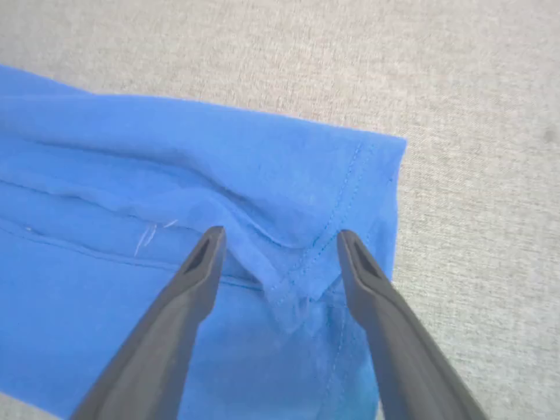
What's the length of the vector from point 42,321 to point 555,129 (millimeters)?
~270 millimeters
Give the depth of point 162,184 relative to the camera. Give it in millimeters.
~135 millimeters
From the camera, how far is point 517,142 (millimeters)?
~146 millimeters
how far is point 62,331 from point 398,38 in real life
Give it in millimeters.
~232 millimeters
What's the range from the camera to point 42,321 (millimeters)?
~124 millimeters
